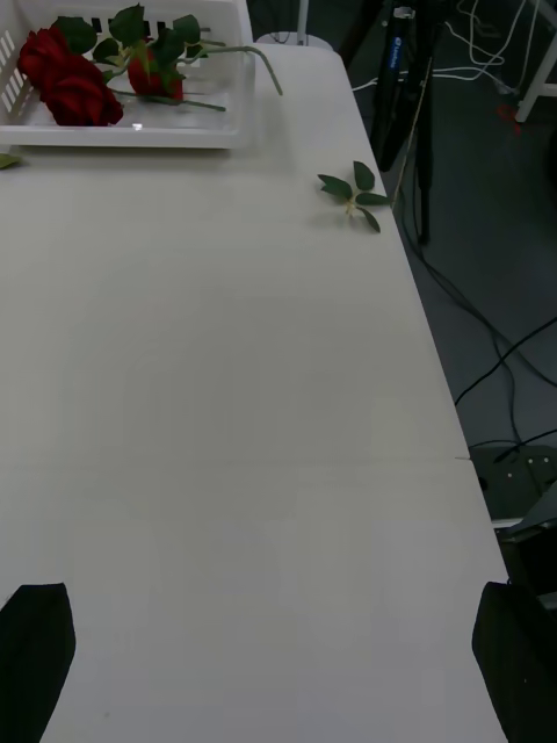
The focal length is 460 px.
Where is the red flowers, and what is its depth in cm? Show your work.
Position in the image: (81, 85)
Opposite edges: (42, 100), (93, 64)
Size in pixels = √((93 − 42)² + (100 − 64)²) = 62 px
Real size ≈ 8.7 cm
Distance from the camera = focal length × real size / size in pixels = 460 × 8.7 / 62 = 64.5 cm
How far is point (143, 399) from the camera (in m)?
0.414
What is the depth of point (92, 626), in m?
0.311
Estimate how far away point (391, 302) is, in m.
0.509
